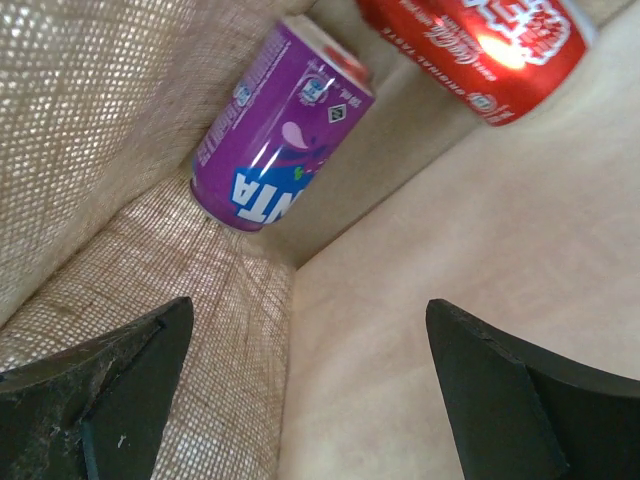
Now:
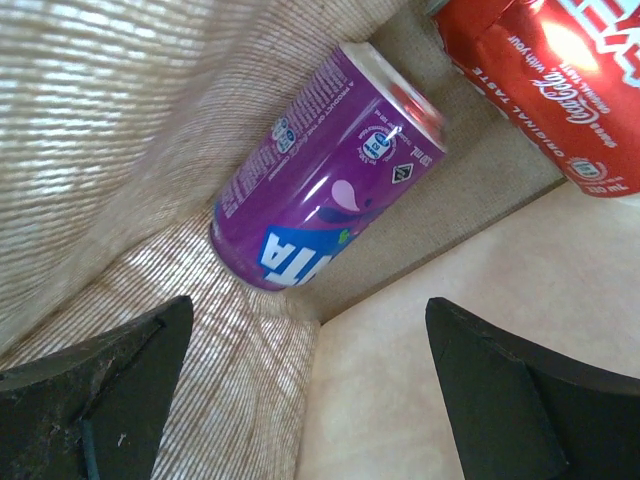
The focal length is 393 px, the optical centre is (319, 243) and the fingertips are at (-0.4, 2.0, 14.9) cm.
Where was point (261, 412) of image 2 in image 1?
[251, 325]
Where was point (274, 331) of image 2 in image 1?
[255, 268]
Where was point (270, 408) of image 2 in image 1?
[260, 325]
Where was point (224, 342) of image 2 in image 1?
[217, 270]
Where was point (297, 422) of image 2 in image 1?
[283, 339]
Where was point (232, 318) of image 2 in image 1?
[220, 254]
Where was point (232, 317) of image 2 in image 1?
[220, 254]
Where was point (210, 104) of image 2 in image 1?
[189, 70]
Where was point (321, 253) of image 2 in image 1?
[282, 190]
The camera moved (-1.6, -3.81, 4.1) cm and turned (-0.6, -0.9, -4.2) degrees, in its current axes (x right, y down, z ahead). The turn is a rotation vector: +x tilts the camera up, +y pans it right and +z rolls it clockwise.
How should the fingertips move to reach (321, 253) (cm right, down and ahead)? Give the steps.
Same point in image 1: (282, 190)
Lens distortion: small
Without the rotation = (282, 190) rotated by (0.6, 0.9, 4.2) degrees = (292, 184)
Disparity in y = 184 − 253 = -69 px
Pixels from centre = 184 − 243 = -59 px
Depth = (focal length × move down − pixels from centre × move ahead) ÷ disparity = (393 × (-3.81) − (-59) × 4.1) ÷ (-69) = (-1497.33 − (-241.9)) ÷ (-69) = -1255.43 ÷ (-69) = 18.2 cm
Right of the camera = (x − centre x) × depth ÷ focal length = (321 − 319) × 18.2 ÷ 393 = 0.1 cm
Down from the camera = (y − centre y) × depth ÷ focal length = (253 − 243) × 18.2 ÷ 393 = 0.5 cm
Offset = (right, down, depth) − fingertips = (0.1, 0.5, 18.2) − (-0.4, 2.0, 14.9) = (0.5, -1.5, 3.3) cm
Would closing now pinch that exact spot? no
